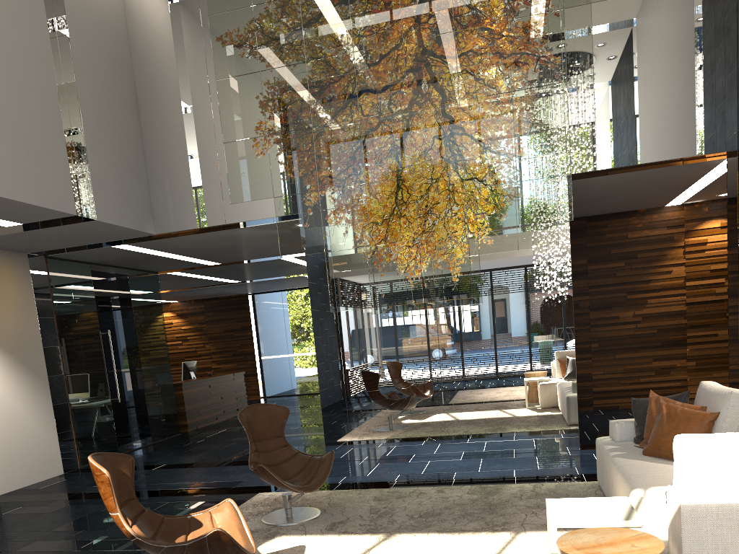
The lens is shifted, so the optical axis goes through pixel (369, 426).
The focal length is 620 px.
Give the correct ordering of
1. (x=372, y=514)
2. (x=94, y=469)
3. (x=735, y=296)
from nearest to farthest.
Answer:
(x=94, y=469), (x=372, y=514), (x=735, y=296)

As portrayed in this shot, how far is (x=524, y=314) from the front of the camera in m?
6.49

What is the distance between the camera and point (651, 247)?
8.76 metres

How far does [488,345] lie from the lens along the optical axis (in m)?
6.63

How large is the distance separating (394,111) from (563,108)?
146 cm

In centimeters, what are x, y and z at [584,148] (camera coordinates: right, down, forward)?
(212, -273, 612)

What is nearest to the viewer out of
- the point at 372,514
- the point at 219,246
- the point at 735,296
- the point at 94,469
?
the point at 94,469

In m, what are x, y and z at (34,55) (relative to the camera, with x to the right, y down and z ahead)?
(-2.98, -3.30, 5.54)

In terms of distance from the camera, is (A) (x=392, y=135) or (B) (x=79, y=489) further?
(B) (x=79, y=489)

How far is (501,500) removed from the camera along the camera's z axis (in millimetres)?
4973

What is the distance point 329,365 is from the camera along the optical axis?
7.06 metres

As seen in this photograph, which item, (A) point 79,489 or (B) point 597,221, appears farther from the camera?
(B) point 597,221

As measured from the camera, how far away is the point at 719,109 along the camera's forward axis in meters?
5.81

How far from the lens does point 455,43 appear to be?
17.7ft

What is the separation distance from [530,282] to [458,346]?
0.98 metres

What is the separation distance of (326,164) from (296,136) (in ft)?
1.27

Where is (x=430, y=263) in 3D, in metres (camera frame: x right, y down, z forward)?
(0.56, -1.50, 5.73)

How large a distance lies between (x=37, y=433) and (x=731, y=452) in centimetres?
762

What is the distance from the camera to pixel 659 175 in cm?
663

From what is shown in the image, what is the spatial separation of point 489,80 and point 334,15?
153 centimetres

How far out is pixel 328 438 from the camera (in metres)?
7.20

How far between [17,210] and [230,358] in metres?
11.2

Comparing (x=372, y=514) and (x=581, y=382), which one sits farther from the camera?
(x=581, y=382)
